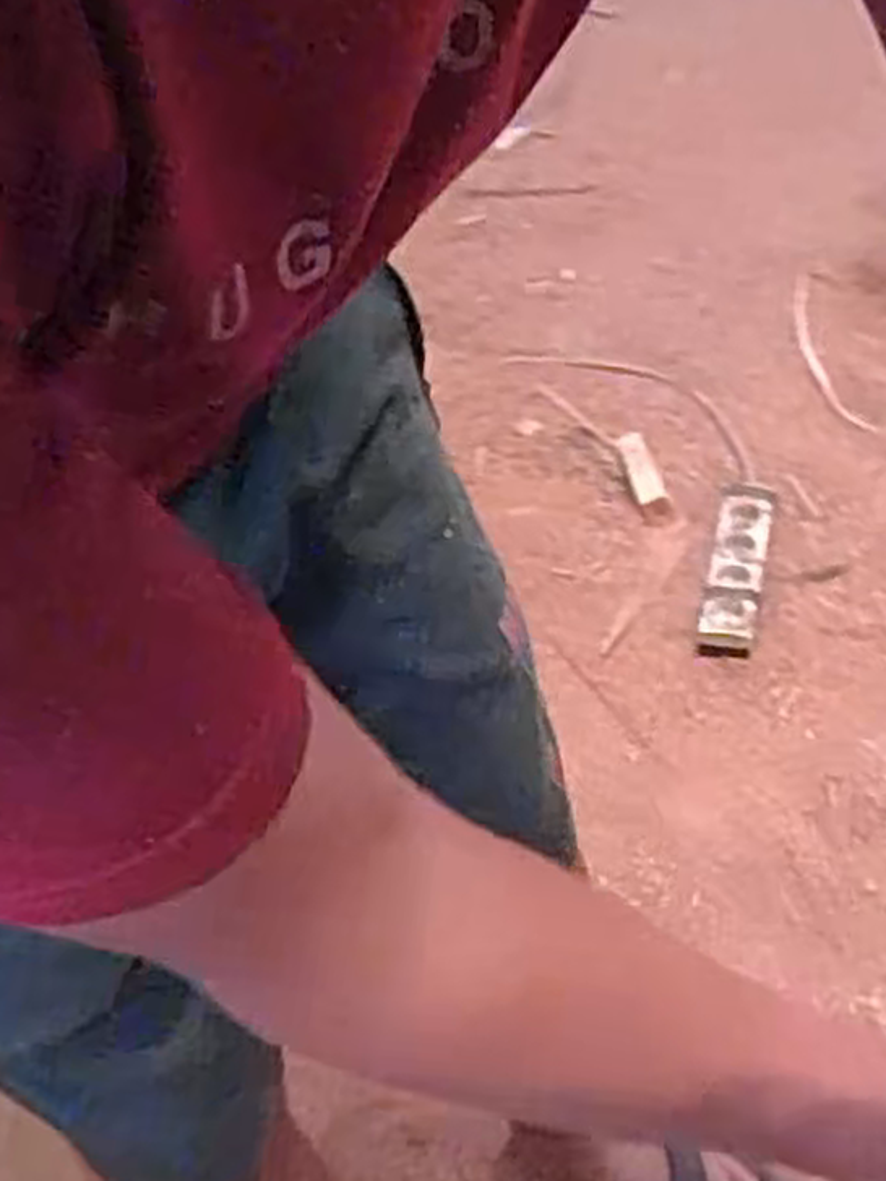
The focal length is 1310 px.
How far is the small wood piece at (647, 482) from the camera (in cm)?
163.4
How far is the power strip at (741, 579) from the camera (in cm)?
148.8
